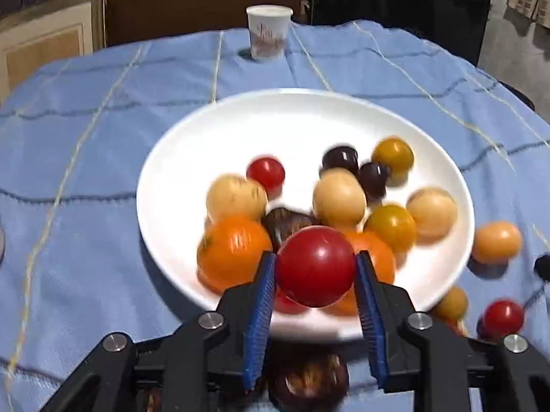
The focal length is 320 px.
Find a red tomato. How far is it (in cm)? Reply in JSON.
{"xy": [315, 266], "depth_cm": 10.5}
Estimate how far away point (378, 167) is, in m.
0.249
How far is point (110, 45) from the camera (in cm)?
101.7
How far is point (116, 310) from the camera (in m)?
0.168
